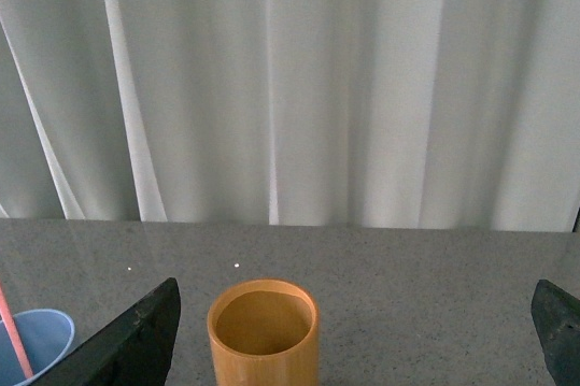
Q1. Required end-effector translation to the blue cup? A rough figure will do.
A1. 23 cm left, 21 cm down, 17 cm forward.

